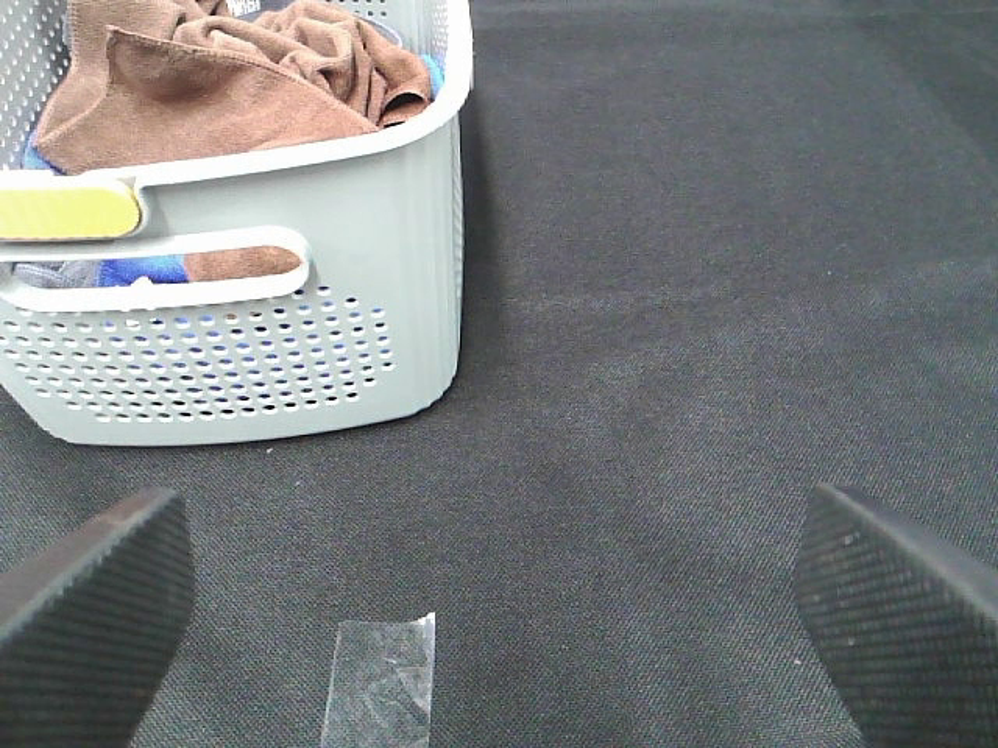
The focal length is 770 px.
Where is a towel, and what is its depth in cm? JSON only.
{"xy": [248, 70], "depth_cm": 45.5}
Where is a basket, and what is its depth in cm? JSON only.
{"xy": [312, 201], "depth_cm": 28.3}
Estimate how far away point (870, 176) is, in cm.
56.1
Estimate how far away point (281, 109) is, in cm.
45.6
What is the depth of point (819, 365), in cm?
44.9
